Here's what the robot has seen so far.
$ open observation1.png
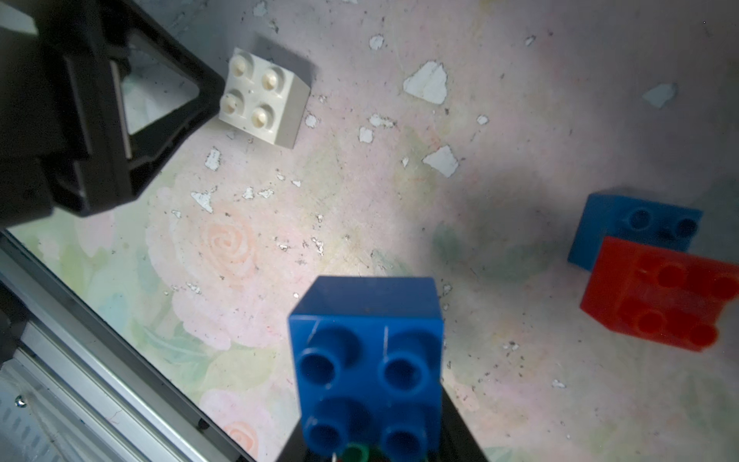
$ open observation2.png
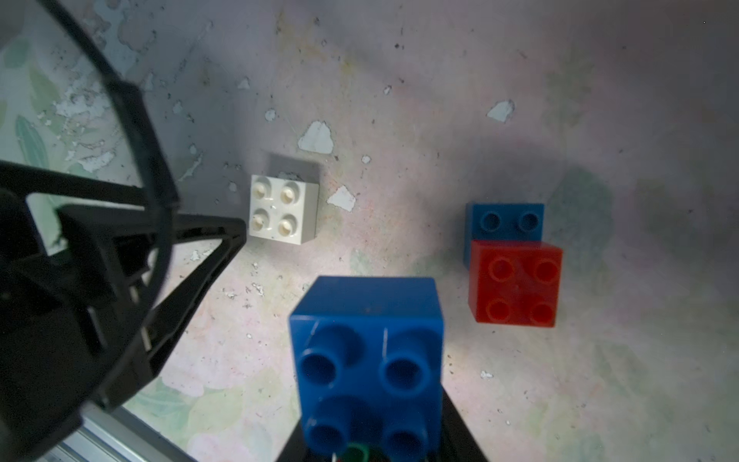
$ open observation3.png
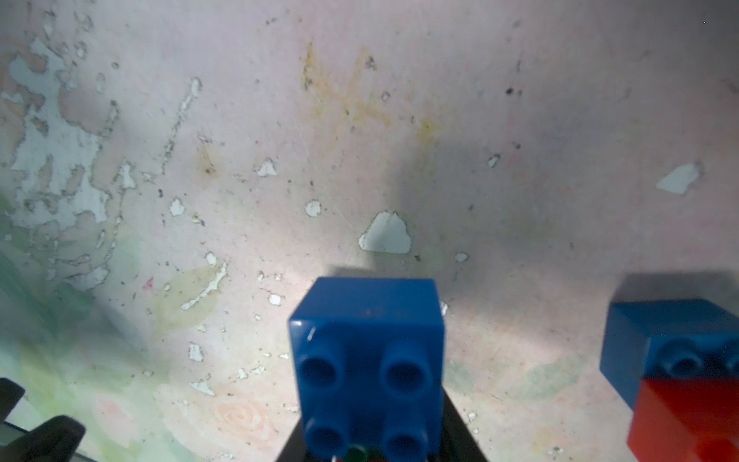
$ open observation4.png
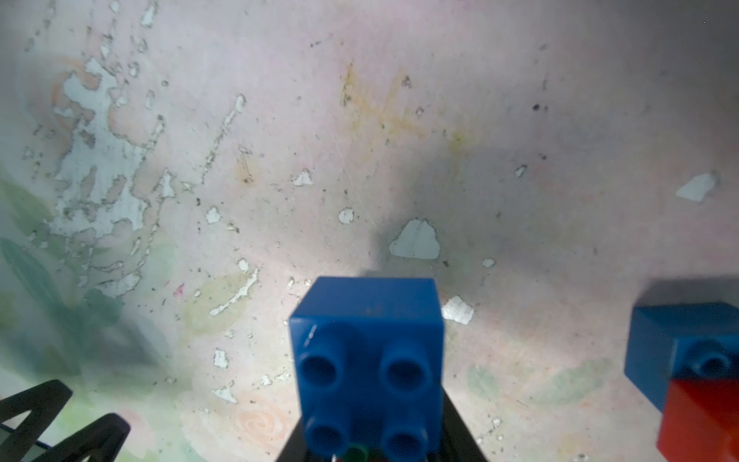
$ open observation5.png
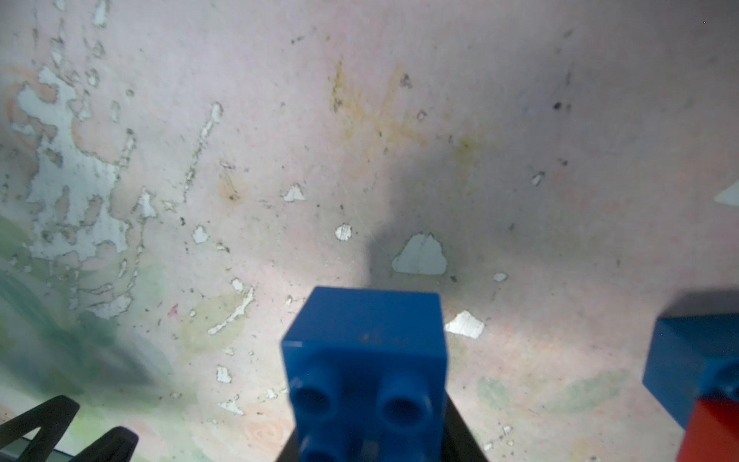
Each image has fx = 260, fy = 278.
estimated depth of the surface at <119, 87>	8.6 cm.
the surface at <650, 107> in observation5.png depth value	7.0 cm.
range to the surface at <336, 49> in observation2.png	14.7 cm.
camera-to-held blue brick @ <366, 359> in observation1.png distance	5.8 cm.
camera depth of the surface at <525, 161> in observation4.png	9.8 cm.
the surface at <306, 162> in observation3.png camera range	10.5 cm.
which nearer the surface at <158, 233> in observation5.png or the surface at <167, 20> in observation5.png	The surface at <167, 20> in observation5.png.
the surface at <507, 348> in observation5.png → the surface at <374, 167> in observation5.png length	8.5 cm.
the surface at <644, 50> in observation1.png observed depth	11.2 cm.
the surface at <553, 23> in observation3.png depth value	8.0 cm.
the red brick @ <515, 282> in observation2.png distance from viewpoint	10.8 cm.
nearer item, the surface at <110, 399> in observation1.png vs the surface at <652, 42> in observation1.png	The surface at <652, 42> in observation1.png.
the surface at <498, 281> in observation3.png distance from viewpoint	10.8 cm.
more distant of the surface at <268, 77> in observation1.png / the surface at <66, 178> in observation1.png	The surface at <268, 77> in observation1.png.
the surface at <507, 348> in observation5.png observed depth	10.4 cm.
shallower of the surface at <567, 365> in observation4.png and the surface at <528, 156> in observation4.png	The surface at <528, 156> in observation4.png.
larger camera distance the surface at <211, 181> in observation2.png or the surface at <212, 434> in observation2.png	The surface at <212, 434> in observation2.png.
